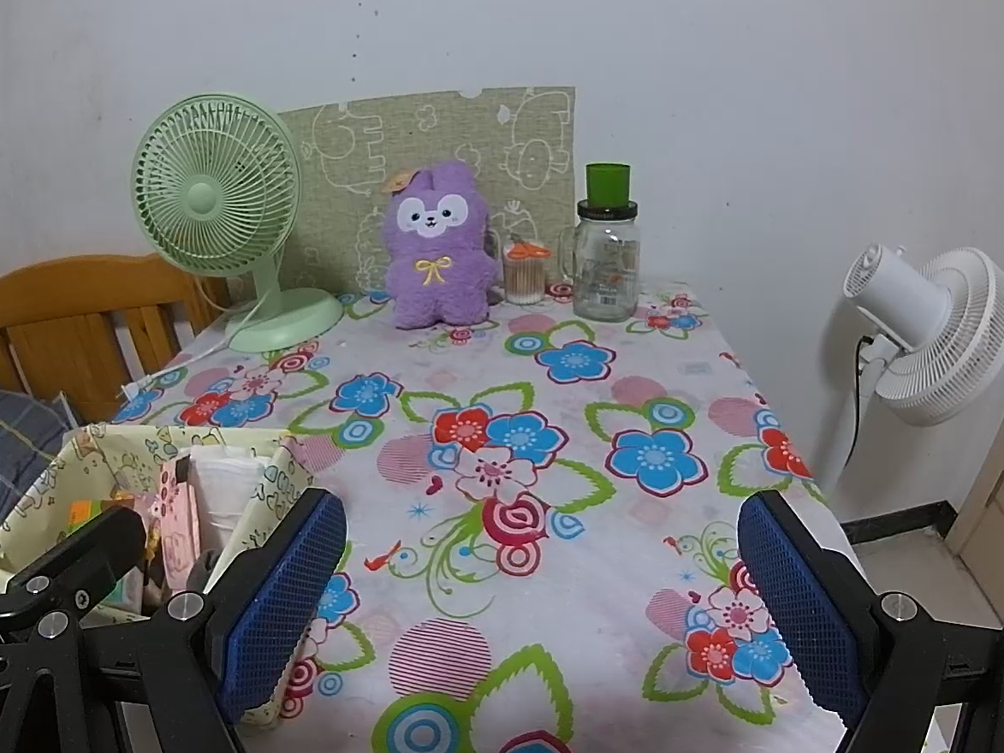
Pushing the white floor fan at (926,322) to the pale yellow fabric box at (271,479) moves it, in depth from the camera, closer
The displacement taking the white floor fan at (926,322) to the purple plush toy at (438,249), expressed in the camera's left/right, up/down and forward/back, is 674mm left, 82mm up and 21mm forward.
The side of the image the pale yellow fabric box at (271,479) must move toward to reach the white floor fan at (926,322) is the right.
